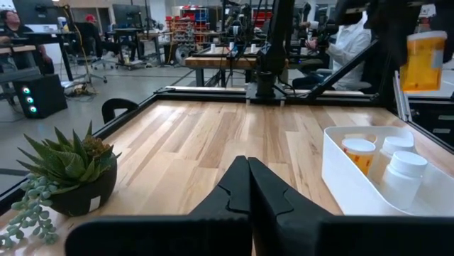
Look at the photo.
**Question:** How far does the plant sit from the gripper fingertips? A rough figure will do.
**Answer:** Looks like 24 cm.

**Question:** the move, not forward, that aims the claw at the bottle located at (402, 176)? A rough figure will do.
**Answer:** Shift 21 cm to the right and 10 cm down.

**Question:** The white cap located at (408, 163) on the left side of the tool?
**Answer:** Nope

**Question:** After going 10 cm forward, am I still short of the white cap located at (408, 163)?
**Answer:** Yep

**Question:** Along the approach vector, what's the offset from the TCP to the bottle located at (402, 176)? A rough figure will do.
**Answer:** Looks like 16 cm.

